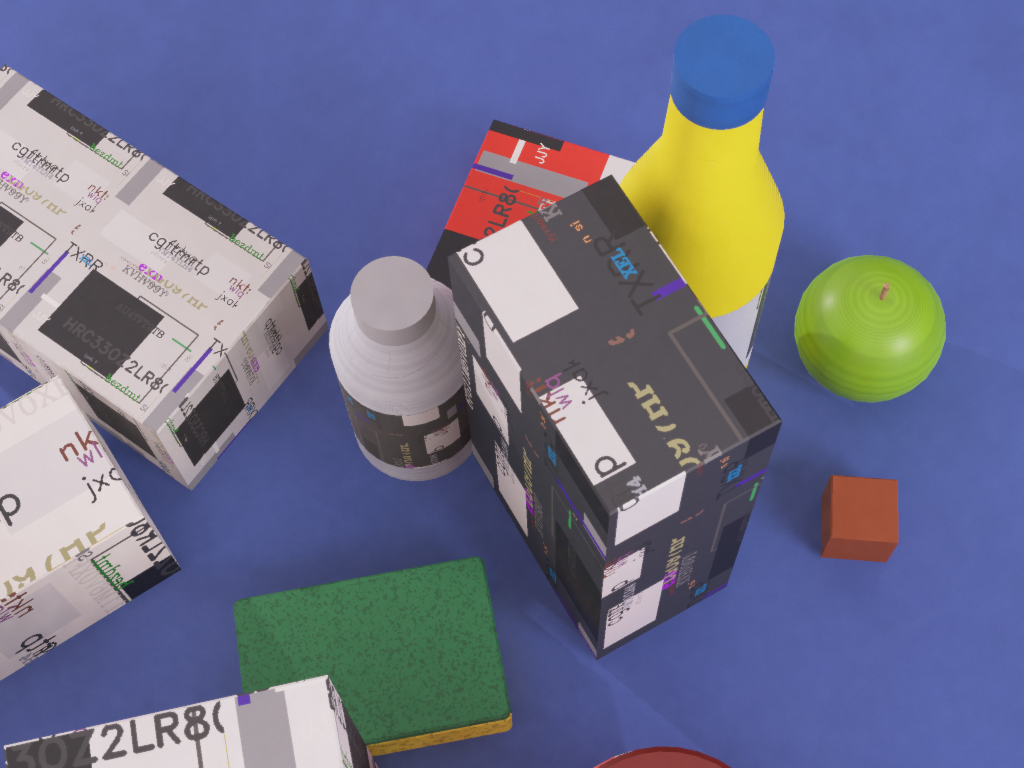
Depth estimate for the sponge located at (x=387, y=651), please. Answer in cm. Answer: The picture puts the sponge located at (x=387, y=651) at a depth of 60.7 cm.
Camera distance of the box located at (x=140, y=287), in cm? Answer: The box located at (x=140, y=287) lies at roughly 63.4 cm from the camera.
For this photo, is the point at (x=713, y=165) or the cube located at (x=859, y=518) closer to the camera? Answer: Between the point at (x=713, y=165) and the cube located at (x=859, y=518), the lens is nearest to the point at (x=713, y=165).
What distance is the bottle located at (x=402, y=370) from the camera at, in cm? Answer: Relative to the camera, the bottle located at (x=402, y=370) sits at a depth of 58.2 cm.
